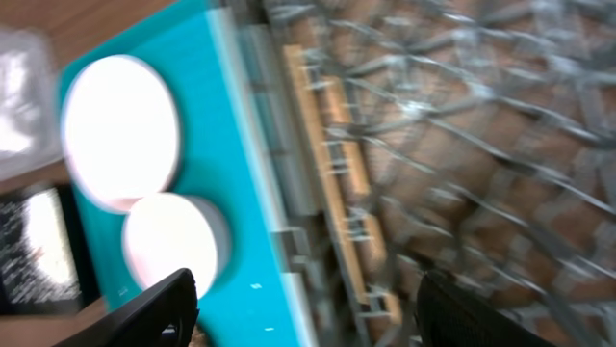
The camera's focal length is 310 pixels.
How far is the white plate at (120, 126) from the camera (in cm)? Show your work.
True span ~ 19.0 cm
Edge pixels: (121, 55), (121, 212)
Span in the image = 212 - 55 = 157 px
Distance = focal length * true span / span in the image = 310 * 19.0 / 157 = 37.5 cm
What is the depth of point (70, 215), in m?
0.418
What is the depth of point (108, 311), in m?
0.441
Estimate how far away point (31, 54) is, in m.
0.425
